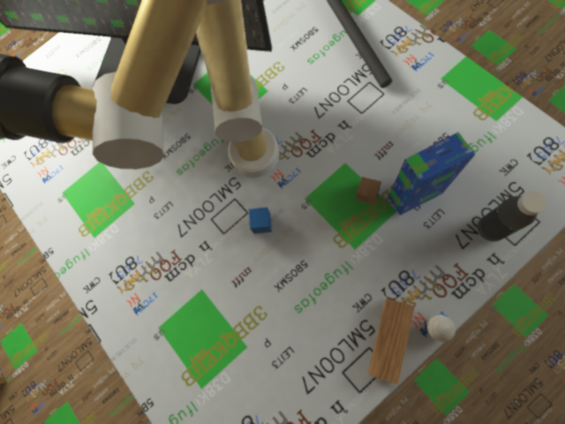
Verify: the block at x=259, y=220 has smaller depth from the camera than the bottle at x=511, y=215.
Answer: Nope
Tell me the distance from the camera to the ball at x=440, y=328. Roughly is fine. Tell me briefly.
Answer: It's roughly 61 cm from the lens.
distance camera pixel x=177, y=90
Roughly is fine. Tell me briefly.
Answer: About 82 cm from the camera.
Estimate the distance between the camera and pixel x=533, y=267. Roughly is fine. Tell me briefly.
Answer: That's 130 cm.
